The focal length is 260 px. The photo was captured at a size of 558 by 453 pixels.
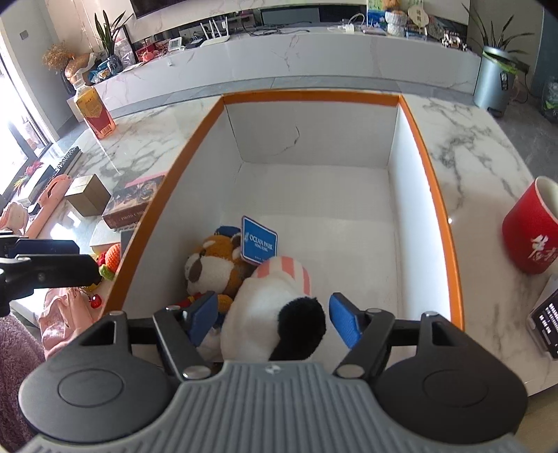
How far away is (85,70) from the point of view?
5.053ft

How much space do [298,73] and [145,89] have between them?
1270 mm

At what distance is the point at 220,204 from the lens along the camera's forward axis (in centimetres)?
30.9

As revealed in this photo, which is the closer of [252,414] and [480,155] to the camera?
[252,414]

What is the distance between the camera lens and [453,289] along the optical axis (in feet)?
0.416

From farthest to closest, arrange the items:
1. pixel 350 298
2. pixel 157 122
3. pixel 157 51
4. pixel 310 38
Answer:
pixel 157 51, pixel 310 38, pixel 157 122, pixel 350 298

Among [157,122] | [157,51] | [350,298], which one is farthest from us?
[157,51]

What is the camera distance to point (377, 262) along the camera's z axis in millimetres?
254

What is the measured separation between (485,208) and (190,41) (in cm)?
220.9

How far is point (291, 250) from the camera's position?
27.6 cm

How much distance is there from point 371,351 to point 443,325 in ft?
0.105

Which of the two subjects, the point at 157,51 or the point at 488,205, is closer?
the point at 488,205

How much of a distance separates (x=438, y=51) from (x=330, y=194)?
5.589ft

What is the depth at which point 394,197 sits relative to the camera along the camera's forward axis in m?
0.286

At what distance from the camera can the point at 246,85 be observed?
1520mm

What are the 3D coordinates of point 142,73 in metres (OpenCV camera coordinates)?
(-1.086, -1.326, 1.579)

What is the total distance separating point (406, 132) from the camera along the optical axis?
0.228 m

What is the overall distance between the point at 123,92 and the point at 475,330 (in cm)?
257.1

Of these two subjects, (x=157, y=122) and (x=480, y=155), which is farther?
(x=157, y=122)

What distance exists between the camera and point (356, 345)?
70 mm

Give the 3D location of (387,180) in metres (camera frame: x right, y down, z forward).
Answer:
(0.144, -0.075, 0.314)

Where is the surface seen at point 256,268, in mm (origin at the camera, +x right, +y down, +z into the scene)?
(-17, 26, 218)

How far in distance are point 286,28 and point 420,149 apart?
1.822m
